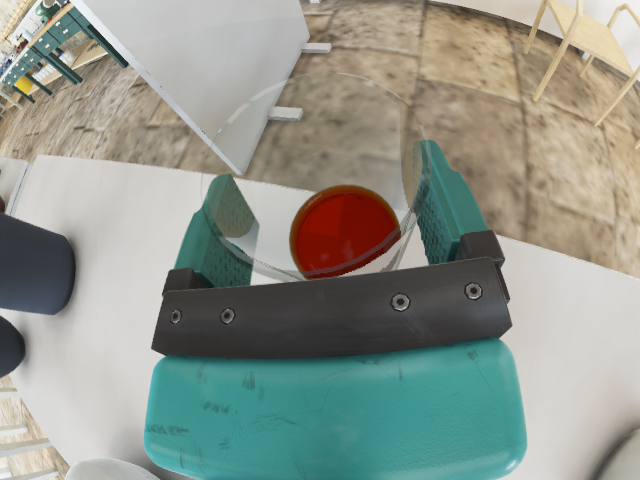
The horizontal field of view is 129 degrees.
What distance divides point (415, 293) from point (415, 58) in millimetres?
1543

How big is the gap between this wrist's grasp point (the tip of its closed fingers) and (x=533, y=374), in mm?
216

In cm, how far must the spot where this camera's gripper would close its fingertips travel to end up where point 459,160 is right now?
109.0

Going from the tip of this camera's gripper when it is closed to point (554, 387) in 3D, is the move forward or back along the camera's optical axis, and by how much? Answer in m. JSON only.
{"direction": "forward", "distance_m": 0.026}

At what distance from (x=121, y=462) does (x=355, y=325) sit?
293 millimetres

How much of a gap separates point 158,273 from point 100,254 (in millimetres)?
114

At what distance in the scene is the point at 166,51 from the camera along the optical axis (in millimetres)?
591

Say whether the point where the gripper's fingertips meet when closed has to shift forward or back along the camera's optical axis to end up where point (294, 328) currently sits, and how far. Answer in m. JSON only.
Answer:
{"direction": "back", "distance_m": 0.065}

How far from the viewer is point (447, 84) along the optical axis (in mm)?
1118

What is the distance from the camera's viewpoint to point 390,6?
134.7 centimetres

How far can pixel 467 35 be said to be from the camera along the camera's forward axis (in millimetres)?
1183

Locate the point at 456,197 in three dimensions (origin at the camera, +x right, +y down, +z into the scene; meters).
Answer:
(0.044, -0.014, 0.084)

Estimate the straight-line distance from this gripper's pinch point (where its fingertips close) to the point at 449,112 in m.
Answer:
1.232

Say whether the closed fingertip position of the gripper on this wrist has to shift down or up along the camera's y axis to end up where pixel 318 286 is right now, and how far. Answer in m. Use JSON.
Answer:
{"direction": "down", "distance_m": 0.036}

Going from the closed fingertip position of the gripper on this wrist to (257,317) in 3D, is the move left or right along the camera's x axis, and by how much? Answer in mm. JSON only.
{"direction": "left", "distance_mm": 18}

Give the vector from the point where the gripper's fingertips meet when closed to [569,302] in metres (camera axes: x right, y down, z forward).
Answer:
(0.208, 0.077, 0.041)

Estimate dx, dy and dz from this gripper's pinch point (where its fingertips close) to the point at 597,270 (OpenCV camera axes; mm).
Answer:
(248, 52, 39)

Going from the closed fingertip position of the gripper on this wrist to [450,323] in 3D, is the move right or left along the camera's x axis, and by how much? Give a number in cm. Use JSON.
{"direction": "right", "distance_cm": 2.6}

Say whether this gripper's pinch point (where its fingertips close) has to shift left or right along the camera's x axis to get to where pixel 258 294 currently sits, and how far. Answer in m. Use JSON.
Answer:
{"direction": "left", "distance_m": 0.019}

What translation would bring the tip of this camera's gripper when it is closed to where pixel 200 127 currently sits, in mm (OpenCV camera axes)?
(-403, -352, 713)
